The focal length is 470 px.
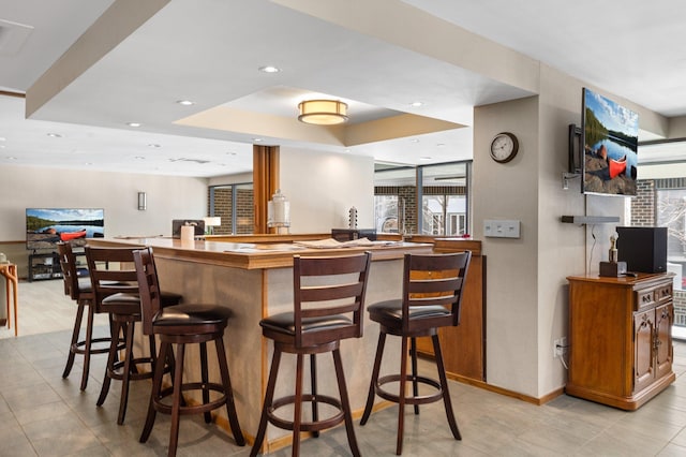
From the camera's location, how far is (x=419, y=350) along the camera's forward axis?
4.22m

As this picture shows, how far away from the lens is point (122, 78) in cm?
293

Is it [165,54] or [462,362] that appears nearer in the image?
[165,54]

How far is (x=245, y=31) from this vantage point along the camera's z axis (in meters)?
2.20

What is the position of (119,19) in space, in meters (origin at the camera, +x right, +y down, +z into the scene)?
(-1.12, -1.04, 2.35)

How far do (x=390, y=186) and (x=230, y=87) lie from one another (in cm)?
544

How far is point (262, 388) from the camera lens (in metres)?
2.44

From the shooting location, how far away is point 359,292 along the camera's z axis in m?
2.18

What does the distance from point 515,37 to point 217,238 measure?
3.32 meters

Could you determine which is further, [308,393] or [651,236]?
[651,236]

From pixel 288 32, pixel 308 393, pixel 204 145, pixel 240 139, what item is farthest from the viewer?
pixel 204 145

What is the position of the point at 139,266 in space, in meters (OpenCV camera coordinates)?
(-0.98, 0.18, 2.27)

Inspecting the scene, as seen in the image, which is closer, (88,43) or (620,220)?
(88,43)

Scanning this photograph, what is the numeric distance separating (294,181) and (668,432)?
471 cm

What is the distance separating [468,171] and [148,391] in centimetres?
562

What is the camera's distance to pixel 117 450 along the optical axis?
8.02 feet

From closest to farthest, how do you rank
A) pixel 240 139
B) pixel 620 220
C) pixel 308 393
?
pixel 308 393 → pixel 620 220 → pixel 240 139

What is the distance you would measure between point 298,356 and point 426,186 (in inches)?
241

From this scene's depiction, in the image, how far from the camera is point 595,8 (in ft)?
8.04

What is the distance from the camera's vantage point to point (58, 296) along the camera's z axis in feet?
24.6

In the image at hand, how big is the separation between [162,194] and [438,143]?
7968 millimetres

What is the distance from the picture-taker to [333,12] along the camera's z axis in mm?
2111

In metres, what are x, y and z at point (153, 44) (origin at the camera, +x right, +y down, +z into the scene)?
(-0.95, -0.92, 2.36)
